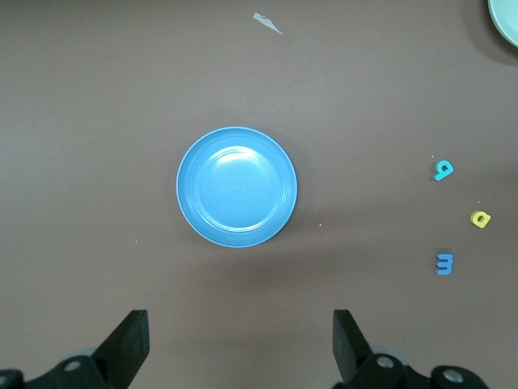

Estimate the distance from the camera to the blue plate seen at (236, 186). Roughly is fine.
21 in.

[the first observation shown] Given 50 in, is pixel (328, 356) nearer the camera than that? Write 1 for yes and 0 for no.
1

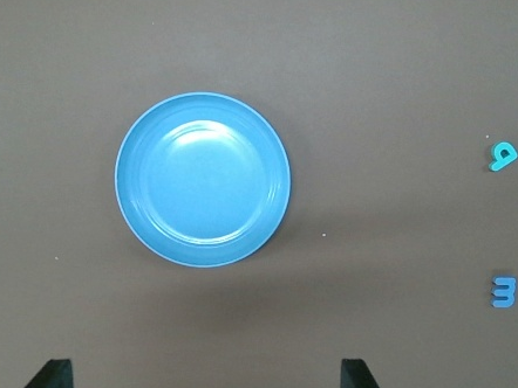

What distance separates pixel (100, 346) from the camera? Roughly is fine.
22 in.

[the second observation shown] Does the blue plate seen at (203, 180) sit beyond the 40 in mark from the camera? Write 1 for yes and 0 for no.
0

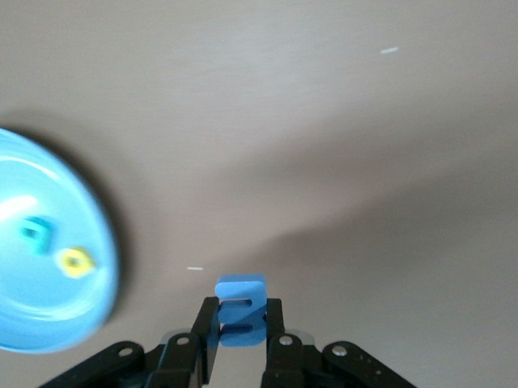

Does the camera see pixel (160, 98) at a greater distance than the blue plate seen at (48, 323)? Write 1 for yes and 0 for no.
0

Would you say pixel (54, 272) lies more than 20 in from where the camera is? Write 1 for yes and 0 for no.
0

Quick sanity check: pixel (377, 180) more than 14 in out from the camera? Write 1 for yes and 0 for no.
0

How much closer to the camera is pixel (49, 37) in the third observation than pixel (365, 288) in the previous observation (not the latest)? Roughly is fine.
13 in.

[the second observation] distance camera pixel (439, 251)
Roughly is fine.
21 in.

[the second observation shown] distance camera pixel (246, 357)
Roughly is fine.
22 in.

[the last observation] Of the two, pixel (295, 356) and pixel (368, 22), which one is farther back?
Pixel (368, 22).

